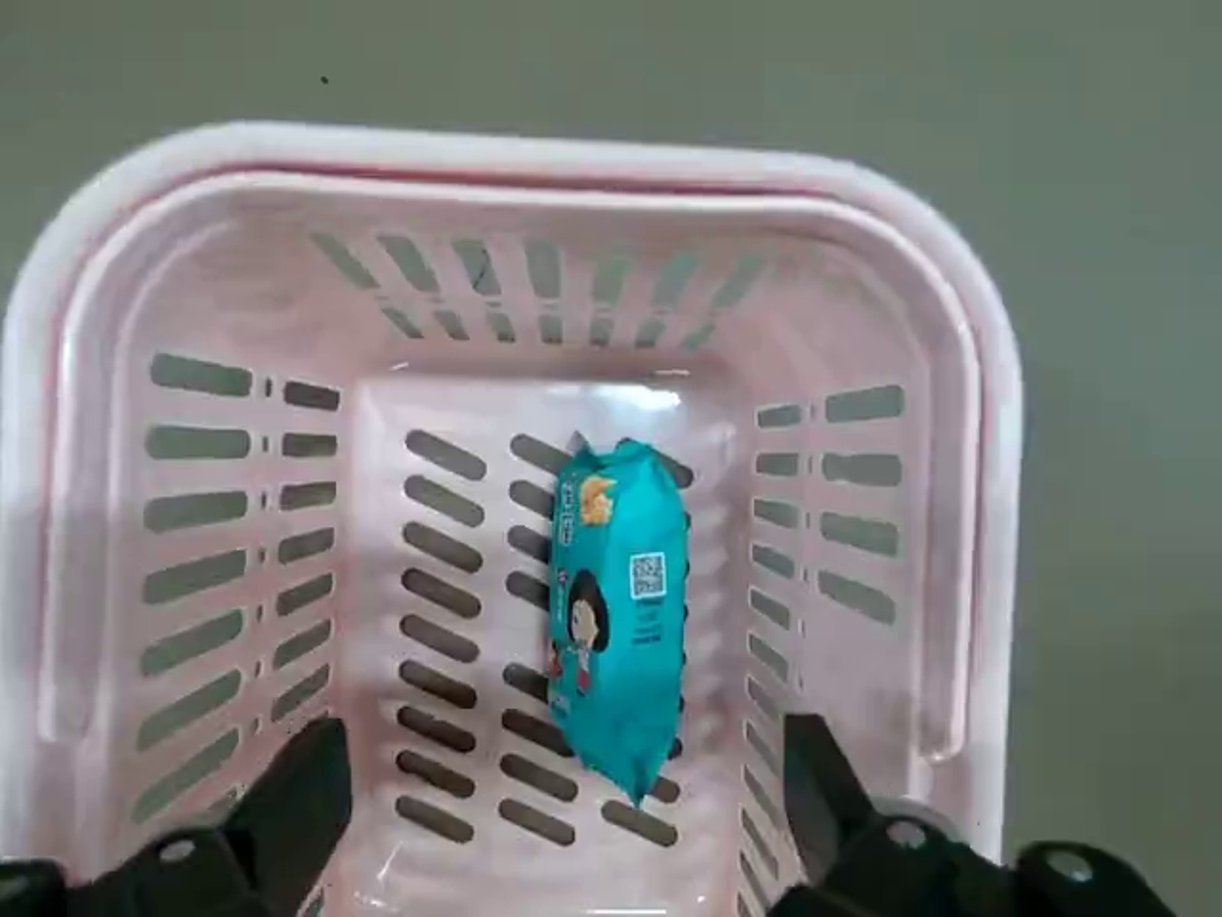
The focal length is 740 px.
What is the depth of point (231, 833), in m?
0.105
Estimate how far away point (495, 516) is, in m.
0.293
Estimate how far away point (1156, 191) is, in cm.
30.6
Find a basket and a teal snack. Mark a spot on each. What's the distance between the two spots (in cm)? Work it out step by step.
Basket: at (518, 161), depth ~ 14.1 cm
Teal snack: at (615, 612), depth ~ 24.6 cm
Gap in the image plane ~ 10.9 cm
Depth gap = 24.6 - 14.1 = 10.5 cm
Straight-line distance = sqrt(gap in the image plane**2 + depth gap**2) = sqrt(10.9**2 + 10.5**2) = 15.1 cm
